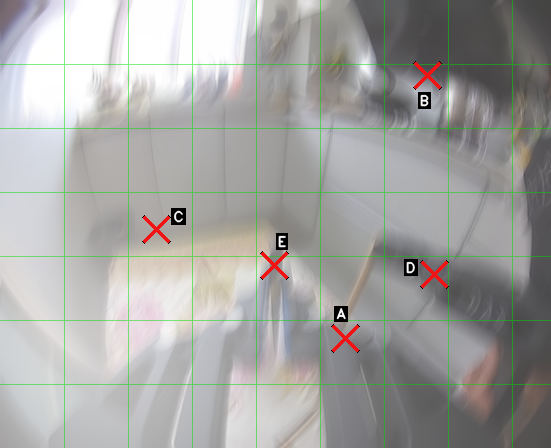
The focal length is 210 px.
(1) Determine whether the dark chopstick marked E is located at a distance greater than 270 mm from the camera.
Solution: nope
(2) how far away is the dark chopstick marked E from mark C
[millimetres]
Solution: 1240 mm
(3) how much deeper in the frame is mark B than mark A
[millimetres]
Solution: 654 mm
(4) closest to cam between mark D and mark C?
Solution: mark D
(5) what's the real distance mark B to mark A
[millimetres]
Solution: 1360 mm
